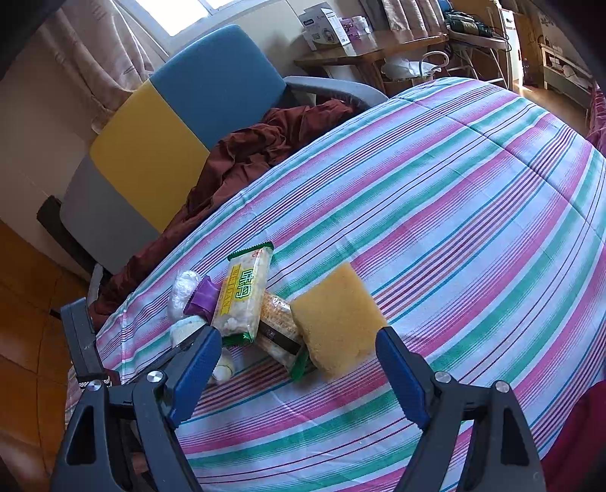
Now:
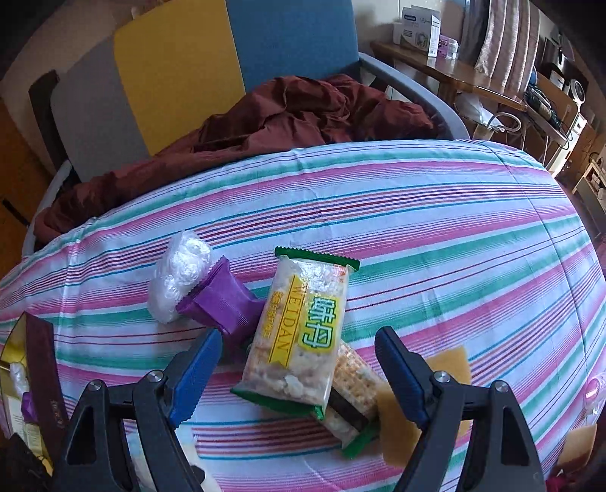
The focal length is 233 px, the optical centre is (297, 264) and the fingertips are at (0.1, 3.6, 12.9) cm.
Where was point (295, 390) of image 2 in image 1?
[232, 326]
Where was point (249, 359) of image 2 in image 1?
[212, 318]
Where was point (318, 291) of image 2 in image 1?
[244, 268]
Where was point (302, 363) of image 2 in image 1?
[236, 309]
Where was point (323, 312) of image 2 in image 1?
[246, 277]
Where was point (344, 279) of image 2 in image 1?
[260, 255]
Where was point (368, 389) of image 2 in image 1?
[291, 320]
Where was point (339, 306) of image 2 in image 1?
[256, 271]
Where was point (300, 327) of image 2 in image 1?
[234, 290]
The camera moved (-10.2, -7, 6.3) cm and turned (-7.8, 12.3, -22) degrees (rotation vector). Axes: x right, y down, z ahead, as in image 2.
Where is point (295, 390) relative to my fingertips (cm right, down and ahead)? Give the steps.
In image 1: (232, 326)
Lens distortion: significant, but it mostly cancels in the depth
Corrected for the turn = (232, 326) rotated by (7.8, -12.3, 22) degrees = (162, 257)
Parallax in x = 162 − 295 = -133 px
Pixels from centre = 162 − 297 = -135 px
Depth = (focal length × move right − pixels from centre × move ahead) / parallax = (233 × (-10.2) − (-135) × 6.3) / (-133) = (-2376.6 − (-850.5)) / (-133) = -1526.1 / (-133) = 11.5 cm
Right of the camera ≈ -0.1 cm
Down from the camera ≈ 7.0 cm
From the fingertips = (right, down, depth) − fingertips = (-0.1, 7.0, 11.5) − (0.1, 3.6, 12.9) = (-0.2, 3.4, -1.4) cm
Between the fingers? no
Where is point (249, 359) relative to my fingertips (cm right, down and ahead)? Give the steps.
In image 1: (212, 318)
Lens distortion: small
Corrected for the turn = (212, 318) rotated by (7.8, -12.3, 22) degrees = (142, 241)
Parallax in y = 241 − 359 = -118 px
Pixels from centre = 241 − 264 = -23 px
Depth = (focal length × move down − pixels from centre × move ahead) / parallax = (233 × (-7) − (-23) × 6.3) / (-118) = (-1631 − (-144.9)) / (-118) = -1486.1 / (-118) = 12.6 cm
Right of the camera ≈ -2.8 cm
Down from the camera ≈ 5.5 cm
From the fingertips = (right, down, depth) − fingertips = (-2.8, 5.5, 12.6) − (0.1, 3.6, 12.9) = (-2.9, 1.9, -0.3) cm
Between the fingers? maybe
